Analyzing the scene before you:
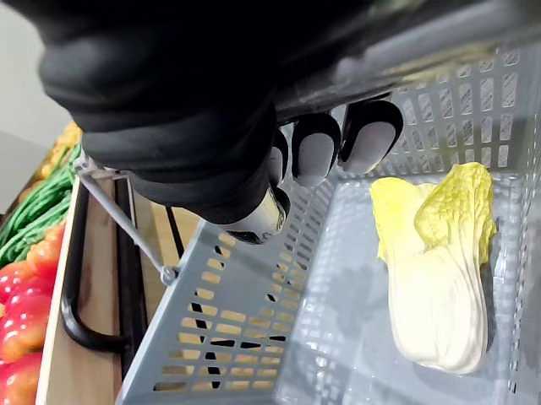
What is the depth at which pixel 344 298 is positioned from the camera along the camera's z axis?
30.2 cm

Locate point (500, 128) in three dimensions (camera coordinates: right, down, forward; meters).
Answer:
(0.216, -0.074, 0.230)

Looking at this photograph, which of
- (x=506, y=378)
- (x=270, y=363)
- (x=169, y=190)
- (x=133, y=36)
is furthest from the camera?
(x=270, y=363)

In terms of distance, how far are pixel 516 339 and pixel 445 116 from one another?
0.20m

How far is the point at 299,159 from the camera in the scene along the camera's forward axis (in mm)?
105

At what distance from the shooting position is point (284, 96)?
0.07 metres

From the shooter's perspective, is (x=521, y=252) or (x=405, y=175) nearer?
(x=521, y=252)

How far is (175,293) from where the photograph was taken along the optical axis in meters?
0.21

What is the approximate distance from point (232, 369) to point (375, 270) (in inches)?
7.49

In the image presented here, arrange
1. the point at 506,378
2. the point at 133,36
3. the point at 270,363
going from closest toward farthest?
the point at 133,36 < the point at 506,378 < the point at 270,363

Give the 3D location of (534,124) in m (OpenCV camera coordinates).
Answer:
(0.235, -0.074, 0.215)

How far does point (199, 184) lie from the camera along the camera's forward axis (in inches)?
2.68

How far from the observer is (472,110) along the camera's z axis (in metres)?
0.23

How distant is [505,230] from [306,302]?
0.717 ft

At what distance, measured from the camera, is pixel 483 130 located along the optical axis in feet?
0.78

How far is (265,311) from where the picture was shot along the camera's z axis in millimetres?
290

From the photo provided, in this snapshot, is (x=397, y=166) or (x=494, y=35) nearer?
(x=494, y=35)

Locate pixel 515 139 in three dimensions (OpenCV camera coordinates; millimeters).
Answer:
(233, -65, 232)

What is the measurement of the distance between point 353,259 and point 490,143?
179 millimetres

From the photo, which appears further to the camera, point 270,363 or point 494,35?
point 270,363

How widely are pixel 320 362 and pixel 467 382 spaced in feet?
0.44

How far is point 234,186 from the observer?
0.230 ft

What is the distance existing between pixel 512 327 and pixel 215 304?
10.10 inches
